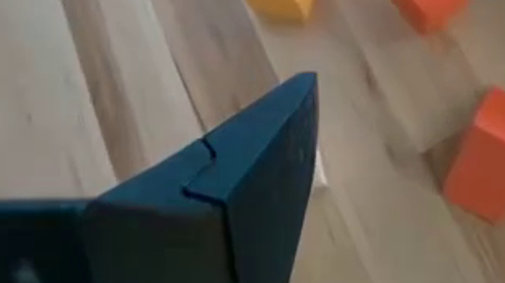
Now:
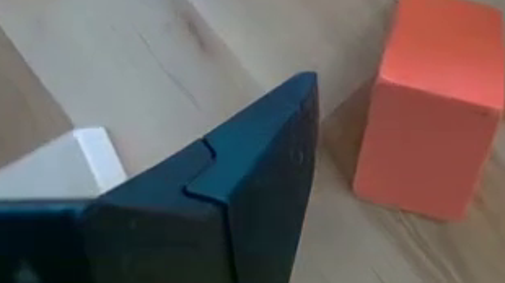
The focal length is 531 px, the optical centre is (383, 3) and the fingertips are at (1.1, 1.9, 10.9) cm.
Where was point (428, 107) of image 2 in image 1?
[497, 145]
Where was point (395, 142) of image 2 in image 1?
[474, 163]
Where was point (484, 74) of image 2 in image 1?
out of view
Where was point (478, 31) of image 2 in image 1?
out of view
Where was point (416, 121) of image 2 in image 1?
[488, 152]
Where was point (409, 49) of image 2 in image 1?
[491, 112]
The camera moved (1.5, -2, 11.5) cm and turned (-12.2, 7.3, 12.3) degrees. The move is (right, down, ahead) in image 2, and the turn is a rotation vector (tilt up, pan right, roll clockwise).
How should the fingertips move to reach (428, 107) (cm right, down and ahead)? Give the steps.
Same point in image 1: (497, 145)
Lens distortion: small
Corrected for the turn = (497, 145) rotated by (12.2, -7.3, -12.3) degrees = (440, 9)
Parallax in y = 9 - 107 = -98 px
Pixels from centre = 9 - 3 = 6 px
Depth = (focal length * move down - pixels from centre * move ahead) / parallax = (531 * (-2) - 6 * 11.5) / (-98) = (-1062 - 69) / (-98) = -1131 / (-98) = 11.5 cm
Right of the camera = (x - centre x) * depth / focal length = (428 - 383) * 11.5 / 531 = 1.0 cm
Down from the camera = (y - centre y) * depth / focal length = (107 - 3) * 11.5 / 531 = 2.3 cm
Offset = (right, down, depth) - fingertips = (1.0, 2.3, 11.5) - (1.1, 1.9, 10.9) = (-0.1, 0.4, 0.6) cm
Between the fingers? yes
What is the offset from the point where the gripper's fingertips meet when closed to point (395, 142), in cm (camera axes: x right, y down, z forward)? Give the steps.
Same point in image 1: (474, 163)
Lens distortion: small
Corrected for the turn = (474, 163) rotated by (12.2, -7.3, -12.3) degrees = (422, 30)
Parallax in y = 30 - 142 = -112 px
Pixels from centre = 30 - 3 = 27 px
Depth = (focal length * move down - pixels from centre * move ahead) / parallax = (531 * (-2) - 27 * 11.5) / (-112) = (-1062 - 310.5) / (-112) = -1372.5 / (-112) = 12.3 cm
Right of the camera = (x - centre x) * depth / focal length = (395 - 383) * 12.3 / 531 = 0.3 cm
Down from the camera = (y - centre y) * depth / focal length = (142 - 3) * 12.3 / 531 = 3.2 cm
Offset = (right, down, depth) - fingertips = (0.3, 3.2, 12.3) - (1.1, 1.9, 10.9) = (-0.8, 1.3, 1.4) cm
Between the fingers? maybe
